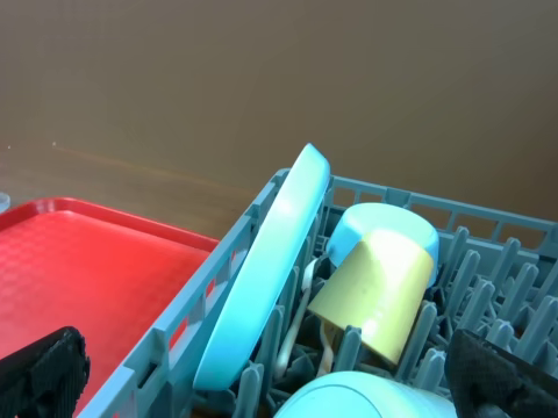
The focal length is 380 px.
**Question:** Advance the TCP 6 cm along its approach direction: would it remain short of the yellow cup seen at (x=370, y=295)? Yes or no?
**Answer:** Yes

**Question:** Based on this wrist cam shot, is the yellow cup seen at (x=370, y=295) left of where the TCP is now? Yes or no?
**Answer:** No

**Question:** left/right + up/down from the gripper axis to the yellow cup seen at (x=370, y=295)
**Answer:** Right by 7.2 cm, down by 9.3 cm

